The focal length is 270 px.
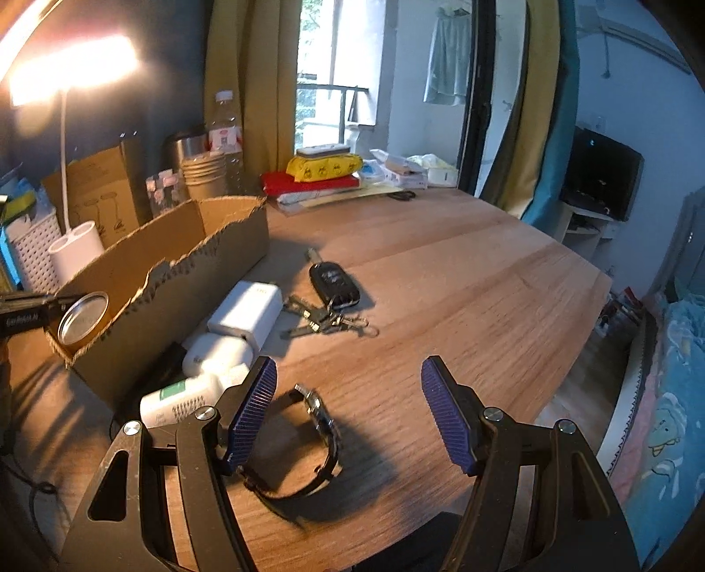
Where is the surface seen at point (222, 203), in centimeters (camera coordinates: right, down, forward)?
(-16.0, -10.9, 30.9)

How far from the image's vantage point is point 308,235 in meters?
0.373

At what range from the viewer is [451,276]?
304 millimetres

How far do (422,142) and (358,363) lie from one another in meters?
2.585

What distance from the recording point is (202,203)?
316 mm

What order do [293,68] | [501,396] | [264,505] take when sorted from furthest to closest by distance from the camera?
[293,68]
[501,396]
[264,505]

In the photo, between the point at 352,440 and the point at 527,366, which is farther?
the point at 527,366

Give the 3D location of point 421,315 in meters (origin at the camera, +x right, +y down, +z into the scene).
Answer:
(0.069, 0.026, 0.251)

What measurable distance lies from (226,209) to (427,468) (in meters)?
0.343

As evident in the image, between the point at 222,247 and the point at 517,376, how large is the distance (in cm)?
28.6

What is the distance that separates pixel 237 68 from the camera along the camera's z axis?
0.343 meters

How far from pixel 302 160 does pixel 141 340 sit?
16.18 inches

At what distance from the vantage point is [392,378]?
195mm

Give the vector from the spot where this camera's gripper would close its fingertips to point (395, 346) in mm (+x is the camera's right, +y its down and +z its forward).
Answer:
(38, 12, 92)

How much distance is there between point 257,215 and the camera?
0.275 m

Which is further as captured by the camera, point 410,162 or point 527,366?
point 410,162

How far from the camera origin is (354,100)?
2000 mm

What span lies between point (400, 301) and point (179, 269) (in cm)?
20.3

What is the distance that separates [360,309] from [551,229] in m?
1.039

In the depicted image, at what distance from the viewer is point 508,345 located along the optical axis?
219 millimetres

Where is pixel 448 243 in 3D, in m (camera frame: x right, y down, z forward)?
(0.144, -0.064, 0.369)

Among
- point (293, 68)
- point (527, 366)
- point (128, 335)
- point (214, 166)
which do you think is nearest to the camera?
point (128, 335)

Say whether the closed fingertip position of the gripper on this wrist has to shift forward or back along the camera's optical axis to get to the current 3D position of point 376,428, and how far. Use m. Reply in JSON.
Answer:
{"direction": "forward", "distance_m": 0.033}

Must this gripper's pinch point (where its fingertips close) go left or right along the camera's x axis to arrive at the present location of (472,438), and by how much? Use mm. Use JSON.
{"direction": "right", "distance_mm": 35}

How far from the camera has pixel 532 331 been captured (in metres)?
0.231

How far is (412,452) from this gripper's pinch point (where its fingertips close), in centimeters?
8.1

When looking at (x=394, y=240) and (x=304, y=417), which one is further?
(x=394, y=240)
